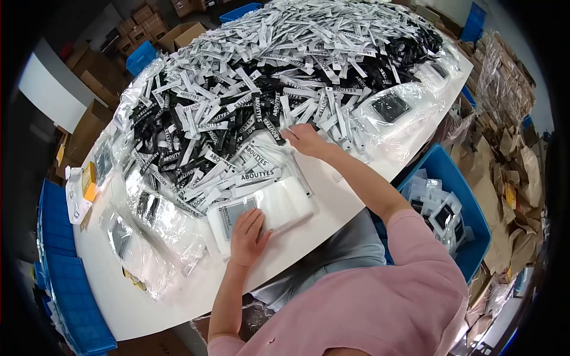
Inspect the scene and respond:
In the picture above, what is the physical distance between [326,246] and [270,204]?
275mm

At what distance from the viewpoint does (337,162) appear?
1.251 ft

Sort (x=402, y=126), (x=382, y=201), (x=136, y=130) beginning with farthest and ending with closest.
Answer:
(x=136, y=130) > (x=402, y=126) > (x=382, y=201)

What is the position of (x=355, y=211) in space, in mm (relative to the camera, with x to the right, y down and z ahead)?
(184, 85, 426)

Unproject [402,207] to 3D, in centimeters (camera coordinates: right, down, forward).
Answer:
(23.8, 6.1, 29.9)

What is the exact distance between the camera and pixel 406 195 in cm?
65.7

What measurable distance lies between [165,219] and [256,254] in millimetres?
276

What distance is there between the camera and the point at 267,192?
43.3 centimetres

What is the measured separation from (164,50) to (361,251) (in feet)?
9.586

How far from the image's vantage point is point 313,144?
39.5 cm

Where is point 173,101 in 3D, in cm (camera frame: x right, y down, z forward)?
(-39.3, -27.3, 53.2)

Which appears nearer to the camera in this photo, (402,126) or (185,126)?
(402,126)

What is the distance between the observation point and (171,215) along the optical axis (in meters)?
0.424

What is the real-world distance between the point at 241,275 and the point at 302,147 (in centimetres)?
32.2

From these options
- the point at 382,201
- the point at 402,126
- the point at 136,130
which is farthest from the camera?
the point at 136,130

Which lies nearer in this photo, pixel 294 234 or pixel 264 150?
pixel 294 234

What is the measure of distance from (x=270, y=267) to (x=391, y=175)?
396 mm

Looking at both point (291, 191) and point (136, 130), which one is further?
point (136, 130)

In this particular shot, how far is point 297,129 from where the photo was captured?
0.418 m

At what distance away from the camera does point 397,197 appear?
306 millimetres

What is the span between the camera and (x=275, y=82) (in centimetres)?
53.8

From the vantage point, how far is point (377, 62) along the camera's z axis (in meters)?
0.442

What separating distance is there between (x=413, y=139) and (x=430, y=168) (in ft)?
1.295
